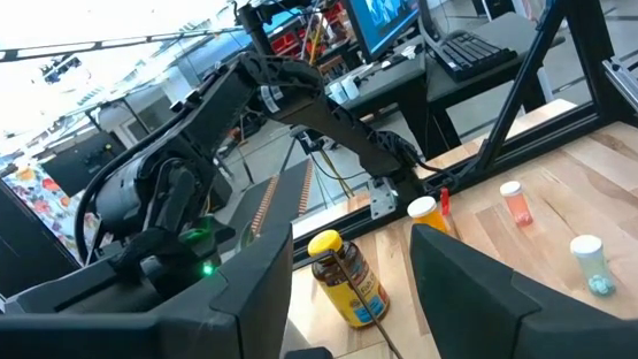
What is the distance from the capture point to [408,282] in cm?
55.3

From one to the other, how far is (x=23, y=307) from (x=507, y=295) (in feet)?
0.781

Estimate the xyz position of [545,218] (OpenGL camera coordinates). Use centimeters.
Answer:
(31.5, -5.3, -51.5)

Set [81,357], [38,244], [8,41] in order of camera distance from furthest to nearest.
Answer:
1. [38,244]
2. [8,41]
3. [81,357]

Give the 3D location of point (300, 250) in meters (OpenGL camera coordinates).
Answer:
(-0.039, -0.149, -0.788)

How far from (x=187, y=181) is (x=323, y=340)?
368 millimetres

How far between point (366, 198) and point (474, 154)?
0.249m

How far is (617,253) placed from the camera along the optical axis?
41.3 cm

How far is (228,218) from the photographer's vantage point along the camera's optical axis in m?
4.038

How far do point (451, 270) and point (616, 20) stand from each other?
412.0cm

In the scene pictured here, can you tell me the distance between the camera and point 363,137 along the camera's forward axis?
58.2cm

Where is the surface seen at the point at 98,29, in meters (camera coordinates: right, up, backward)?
(-2.405, 1.635, -3.995)

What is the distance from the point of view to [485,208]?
60.1cm

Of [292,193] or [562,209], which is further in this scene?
[292,193]

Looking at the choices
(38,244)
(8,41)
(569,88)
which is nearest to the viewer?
(569,88)

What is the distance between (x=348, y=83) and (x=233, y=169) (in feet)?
13.836

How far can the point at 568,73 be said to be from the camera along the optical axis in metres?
2.443

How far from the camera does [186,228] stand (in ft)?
0.924

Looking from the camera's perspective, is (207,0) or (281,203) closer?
(281,203)

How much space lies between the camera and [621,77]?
55.5 cm

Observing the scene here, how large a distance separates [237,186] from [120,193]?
4534mm

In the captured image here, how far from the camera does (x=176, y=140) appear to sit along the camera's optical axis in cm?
29.3

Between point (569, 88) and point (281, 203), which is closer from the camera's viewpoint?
point (569, 88)
